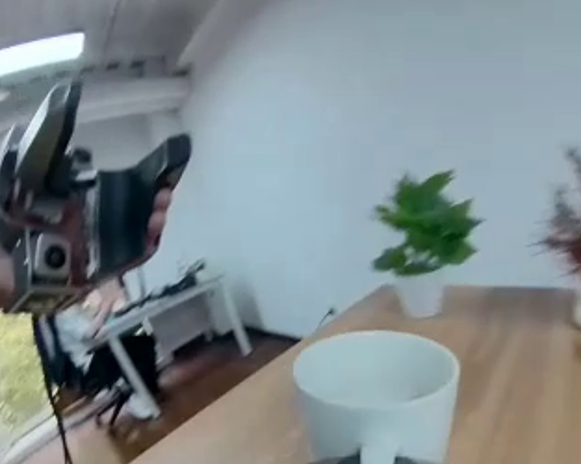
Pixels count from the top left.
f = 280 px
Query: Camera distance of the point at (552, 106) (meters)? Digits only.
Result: 0.73
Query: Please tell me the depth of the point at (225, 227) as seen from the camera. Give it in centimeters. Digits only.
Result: 269
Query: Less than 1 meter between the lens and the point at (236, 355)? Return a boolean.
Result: False
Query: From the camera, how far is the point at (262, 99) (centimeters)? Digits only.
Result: 197
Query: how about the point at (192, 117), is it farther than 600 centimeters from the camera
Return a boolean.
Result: False
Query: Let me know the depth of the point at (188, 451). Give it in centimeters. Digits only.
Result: 33
